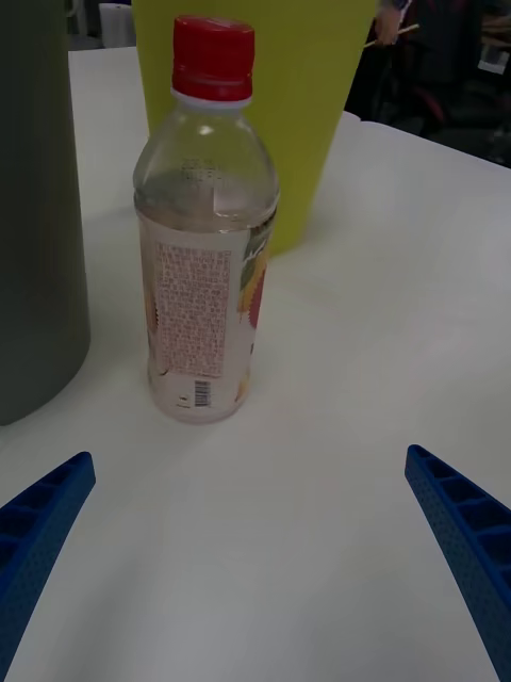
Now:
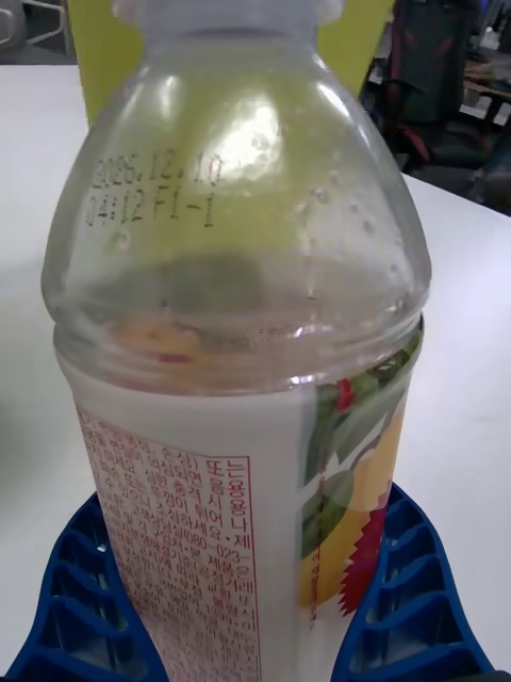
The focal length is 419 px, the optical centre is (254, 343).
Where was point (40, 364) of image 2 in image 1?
[122, 290]
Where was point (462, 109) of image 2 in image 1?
[480, 65]
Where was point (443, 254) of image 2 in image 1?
[445, 202]
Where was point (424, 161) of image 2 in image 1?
[440, 124]
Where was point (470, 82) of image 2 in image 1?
[488, 37]
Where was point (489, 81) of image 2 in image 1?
[507, 35]
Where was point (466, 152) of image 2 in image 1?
[483, 112]
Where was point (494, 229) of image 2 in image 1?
[495, 180]
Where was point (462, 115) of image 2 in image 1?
[480, 72]
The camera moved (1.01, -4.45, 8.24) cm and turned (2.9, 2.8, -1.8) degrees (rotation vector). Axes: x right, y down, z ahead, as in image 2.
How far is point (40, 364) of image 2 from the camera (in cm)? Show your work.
In image 1: (122, 290)
Lens distortion: small
Corrected for the turn = (122, 290) rotated by (-2.9, -2.8, 1.8) degrees = (101, 306)
Parallax in x = 101 − 40 = 61 px
Pixels from centre = 101 − 254 = -153 px
Depth = (focal length × move right − pixels from centre × move ahead) / parallax = (419 × 1.01 − (-153) × 8.24) / 61 = (423.19 − (-1260.72)) / 61 = 1683.91 / 61 = 27.6 cm
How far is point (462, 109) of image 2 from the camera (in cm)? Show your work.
In image 1: (480, 65)
Lens distortion: small
Corrected for the turn = (480, 65) rotated by (-2.9, -2.8, 1.8) degrees = (456, 107)
Parallax in x = 456 − 462 = -6 px, too small to triangulate
Depth by eye ≈ 186.7 cm
